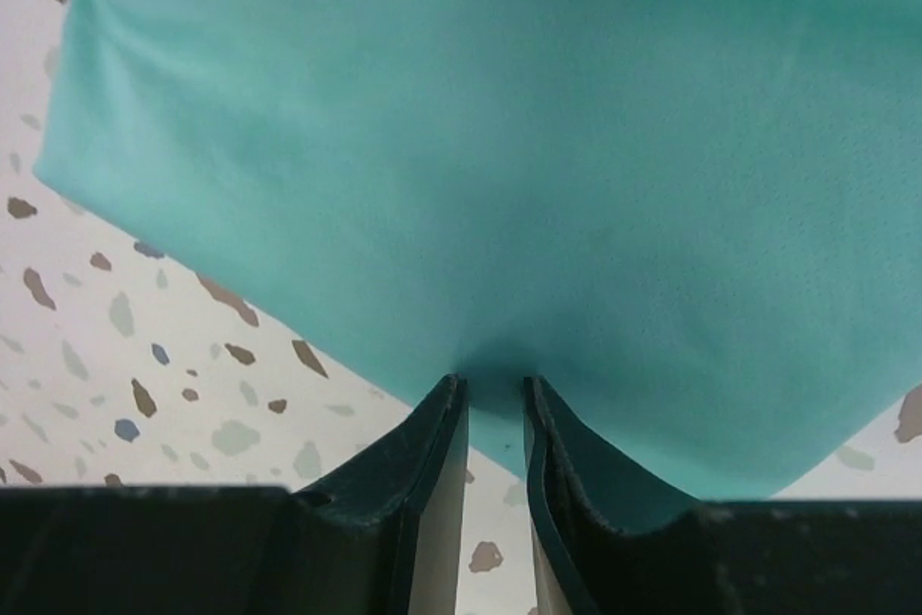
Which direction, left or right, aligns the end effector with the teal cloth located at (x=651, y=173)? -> From what I can see, right.
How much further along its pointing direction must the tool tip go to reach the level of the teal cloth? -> Approximately 2.8 centimeters.
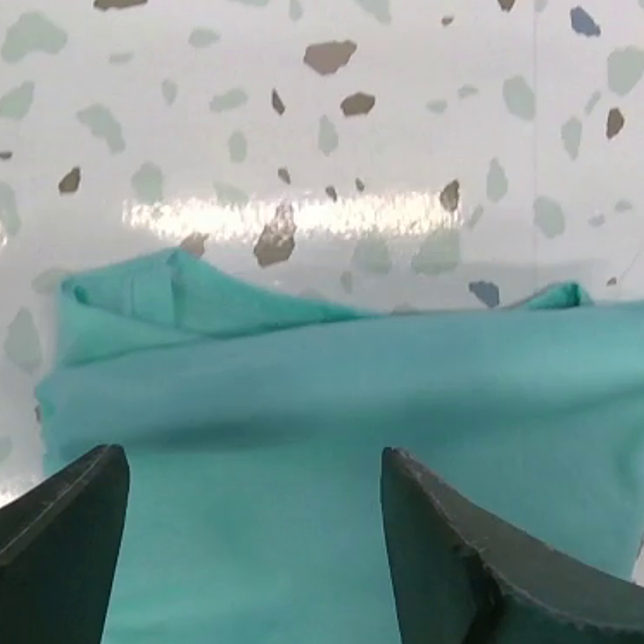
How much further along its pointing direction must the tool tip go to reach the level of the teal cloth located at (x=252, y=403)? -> Approximately 5.3 centimeters.
